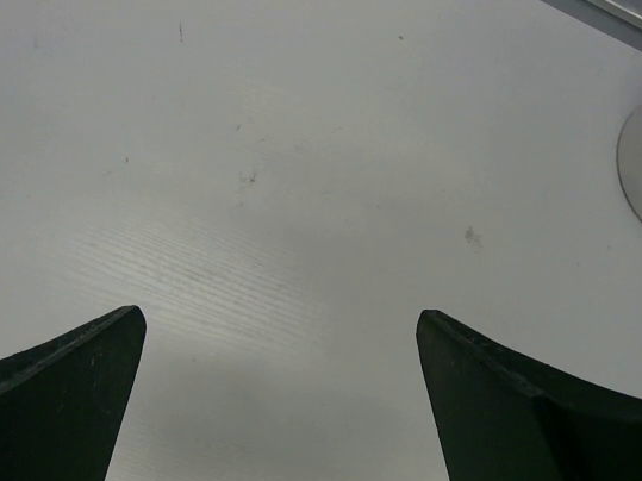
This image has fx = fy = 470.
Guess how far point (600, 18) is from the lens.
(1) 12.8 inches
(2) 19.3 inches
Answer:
2
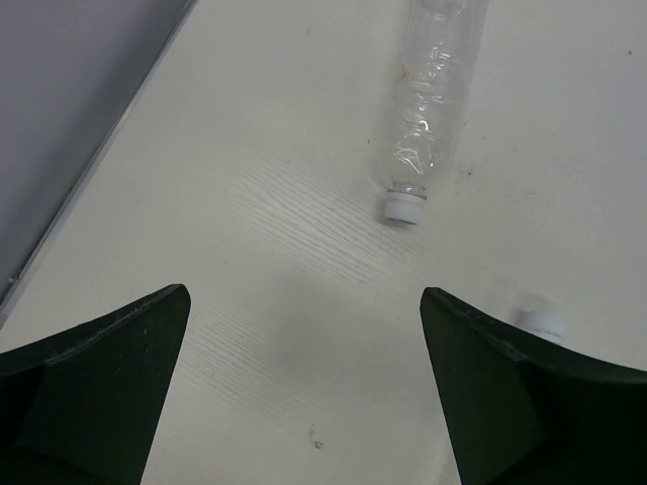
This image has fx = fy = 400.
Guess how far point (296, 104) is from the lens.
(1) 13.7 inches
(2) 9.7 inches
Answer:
1
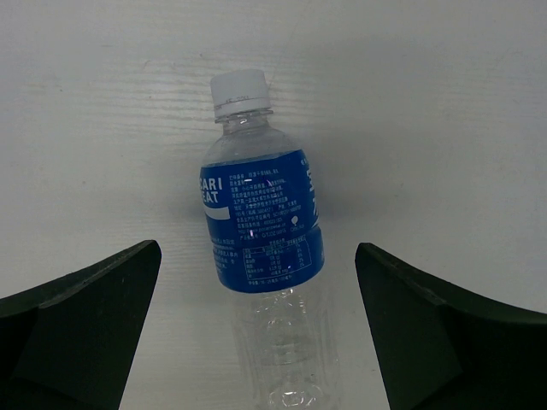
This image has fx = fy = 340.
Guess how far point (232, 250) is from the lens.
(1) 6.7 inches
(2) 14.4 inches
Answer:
1
